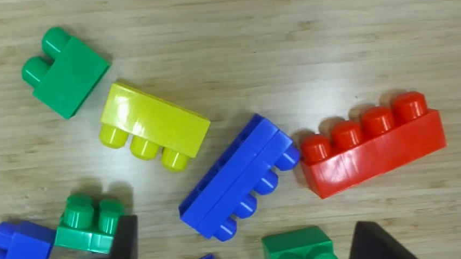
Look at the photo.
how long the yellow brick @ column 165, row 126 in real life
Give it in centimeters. 9.4cm
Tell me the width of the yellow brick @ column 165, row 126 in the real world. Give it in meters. 0.059m
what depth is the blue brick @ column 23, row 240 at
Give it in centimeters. 38.5cm
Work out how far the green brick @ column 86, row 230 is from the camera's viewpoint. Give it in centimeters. 35.6cm
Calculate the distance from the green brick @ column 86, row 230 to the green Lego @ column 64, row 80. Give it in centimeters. 13.3cm
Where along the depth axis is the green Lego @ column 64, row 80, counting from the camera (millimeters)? 344mm
